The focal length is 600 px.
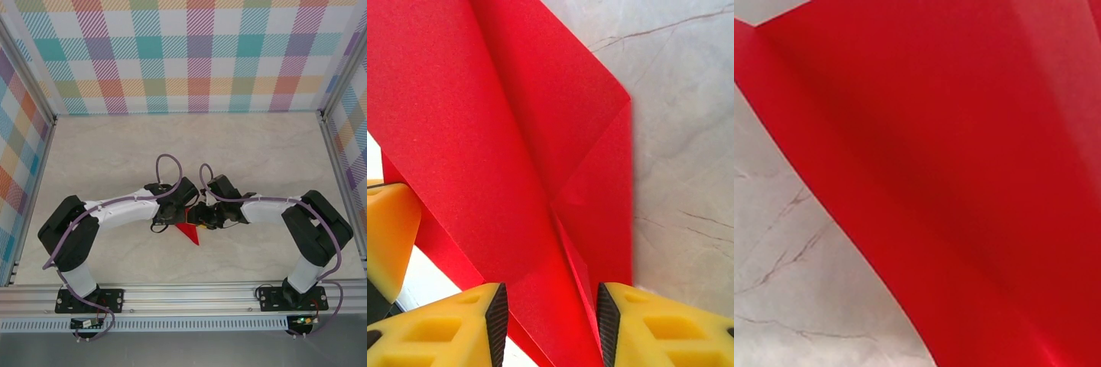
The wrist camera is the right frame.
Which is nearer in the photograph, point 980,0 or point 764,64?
point 980,0

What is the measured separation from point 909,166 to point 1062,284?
0.037 meters

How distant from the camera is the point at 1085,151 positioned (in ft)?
0.323

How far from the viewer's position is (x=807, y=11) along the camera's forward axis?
11.2 centimetres

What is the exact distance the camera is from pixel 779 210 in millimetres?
126

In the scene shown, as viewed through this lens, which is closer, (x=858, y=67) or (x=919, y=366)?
(x=858, y=67)

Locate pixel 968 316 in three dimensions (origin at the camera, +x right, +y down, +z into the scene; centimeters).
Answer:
(1.1, 2.7, 12.0)

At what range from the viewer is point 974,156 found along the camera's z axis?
0.348 ft

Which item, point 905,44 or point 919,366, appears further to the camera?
point 919,366

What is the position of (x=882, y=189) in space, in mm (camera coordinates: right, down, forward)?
(-7, 1, 121)

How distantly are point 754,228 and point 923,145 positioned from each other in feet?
0.140

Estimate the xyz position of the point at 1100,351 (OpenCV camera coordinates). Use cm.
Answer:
(3.5, 3.2, 11.2)

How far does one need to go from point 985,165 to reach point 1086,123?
1.9 centimetres

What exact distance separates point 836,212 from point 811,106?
0.074 feet

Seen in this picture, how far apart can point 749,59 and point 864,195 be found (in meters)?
0.036

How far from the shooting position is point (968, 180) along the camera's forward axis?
0.359 feet

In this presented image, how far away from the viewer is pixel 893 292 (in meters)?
0.127

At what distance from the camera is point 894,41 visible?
0.338 ft

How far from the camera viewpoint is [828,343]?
0.424 ft

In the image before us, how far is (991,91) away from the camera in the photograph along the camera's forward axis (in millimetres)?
99
